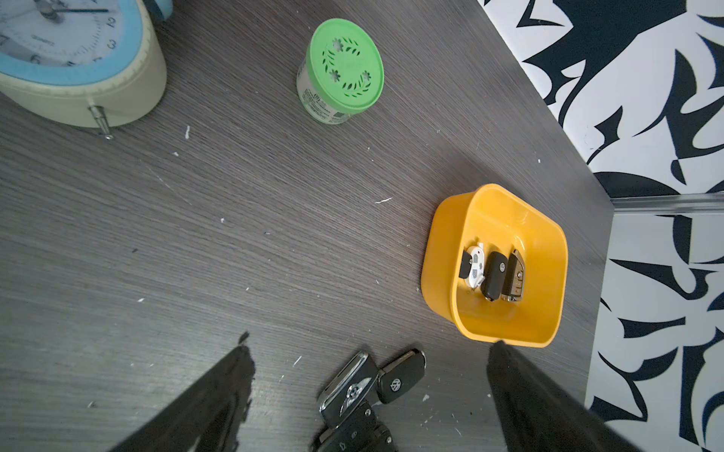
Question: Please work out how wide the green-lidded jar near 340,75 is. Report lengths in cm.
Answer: About 6.9 cm across.

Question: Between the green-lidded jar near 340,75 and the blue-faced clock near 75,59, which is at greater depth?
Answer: The green-lidded jar is further.

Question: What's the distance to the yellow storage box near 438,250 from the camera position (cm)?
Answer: Looks like 28.9 cm.

